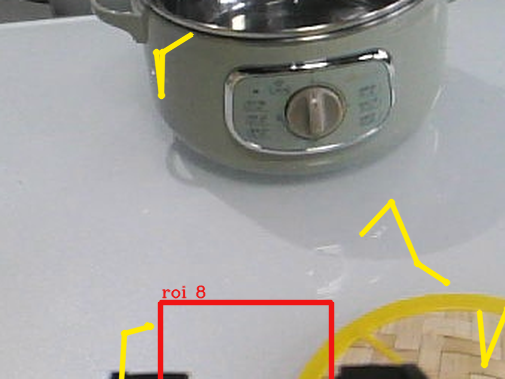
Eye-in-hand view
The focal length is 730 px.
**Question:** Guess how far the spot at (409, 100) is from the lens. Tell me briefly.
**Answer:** It's roughly 549 millimetres from the lens.

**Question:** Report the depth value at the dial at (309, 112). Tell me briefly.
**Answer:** 509 millimetres, roughly.

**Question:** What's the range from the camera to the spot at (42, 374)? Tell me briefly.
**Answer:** I'd say 478 millimetres.

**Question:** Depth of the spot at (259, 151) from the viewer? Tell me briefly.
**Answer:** Approximately 536 millimetres.

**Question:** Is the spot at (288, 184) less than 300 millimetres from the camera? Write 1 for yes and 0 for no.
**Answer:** 0

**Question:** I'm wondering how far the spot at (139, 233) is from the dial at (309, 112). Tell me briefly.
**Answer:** They're about 162 millimetres apart.

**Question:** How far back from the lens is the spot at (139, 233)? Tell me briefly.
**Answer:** Approximately 563 millimetres.

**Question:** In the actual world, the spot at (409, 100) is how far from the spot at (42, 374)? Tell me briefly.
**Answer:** approx 323 millimetres

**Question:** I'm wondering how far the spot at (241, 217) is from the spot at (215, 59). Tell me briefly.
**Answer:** About 127 millimetres, straight-line.

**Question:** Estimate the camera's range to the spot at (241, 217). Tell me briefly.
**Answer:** The depth is 567 millimetres.

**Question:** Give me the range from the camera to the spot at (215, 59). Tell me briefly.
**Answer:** 505 millimetres from the camera.

